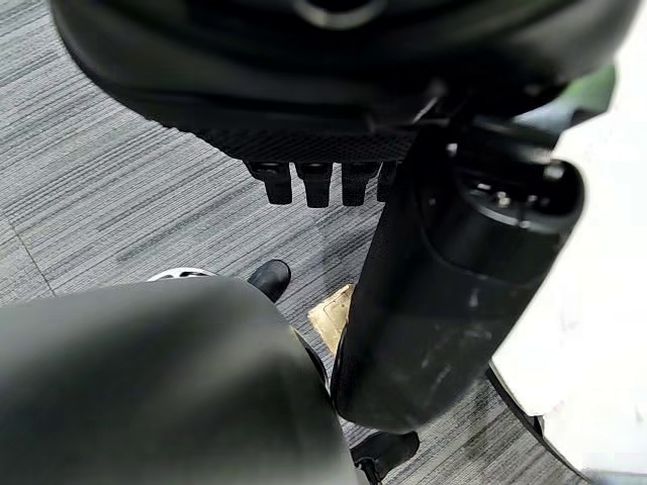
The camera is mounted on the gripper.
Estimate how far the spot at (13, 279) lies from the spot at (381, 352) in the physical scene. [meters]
About 0.770 m apart.
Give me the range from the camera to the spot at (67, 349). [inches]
The depth is 3.0 in.
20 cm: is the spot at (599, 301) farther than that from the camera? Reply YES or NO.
YES
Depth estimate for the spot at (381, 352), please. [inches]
It's about 2.7 in away.
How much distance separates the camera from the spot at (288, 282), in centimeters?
I'd say 60.5 cm.
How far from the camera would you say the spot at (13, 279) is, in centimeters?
Roughly 54.9 cm from the viewpoint.
